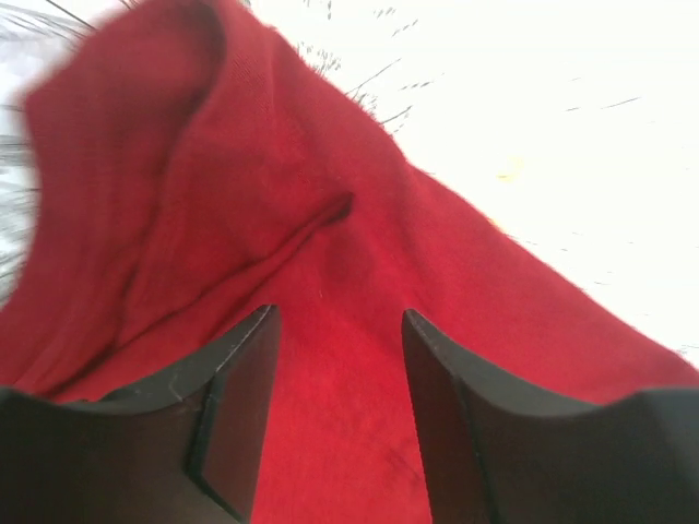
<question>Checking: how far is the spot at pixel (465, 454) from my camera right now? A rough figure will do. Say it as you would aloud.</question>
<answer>Eight centimetres.</answer>
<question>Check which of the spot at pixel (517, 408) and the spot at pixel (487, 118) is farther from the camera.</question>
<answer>The spot at pixel (487, 118).</answer>
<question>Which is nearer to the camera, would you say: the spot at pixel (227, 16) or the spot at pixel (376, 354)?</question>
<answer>The spot at pixel (227, 16).</answer>
